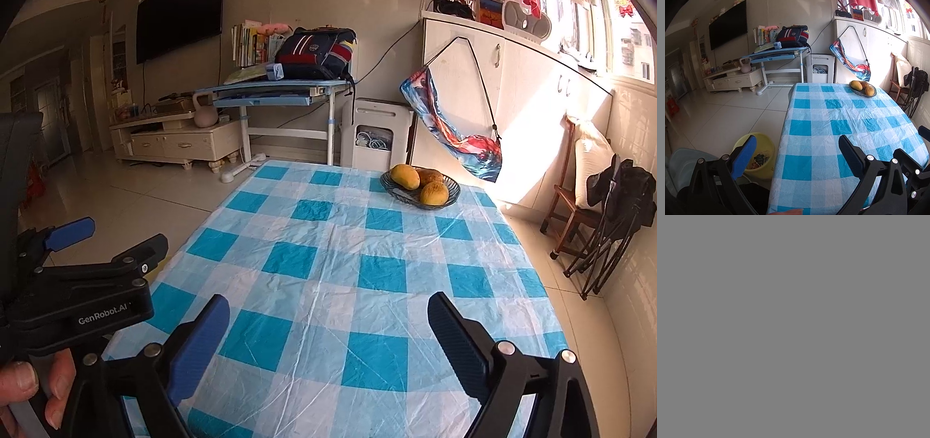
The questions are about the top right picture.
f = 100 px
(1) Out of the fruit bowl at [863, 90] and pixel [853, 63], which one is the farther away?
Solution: Pixel [853, 63].
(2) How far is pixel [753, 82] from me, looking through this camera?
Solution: 1405 mm.
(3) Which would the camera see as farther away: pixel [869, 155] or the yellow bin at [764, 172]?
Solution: The yellow bin at [764, 172].
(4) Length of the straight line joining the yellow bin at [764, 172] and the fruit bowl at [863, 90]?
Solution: 590 mm.
